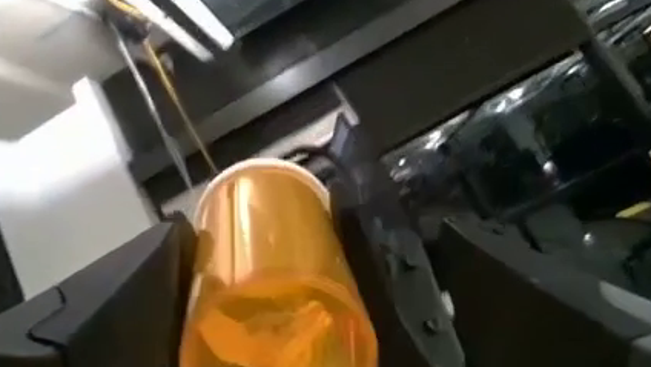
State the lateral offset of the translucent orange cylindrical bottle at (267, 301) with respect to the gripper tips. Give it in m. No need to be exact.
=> Measured left/right from the fingertips, the translucent orange cylindrical bottle at (267, 301) sits 0.01 m left.
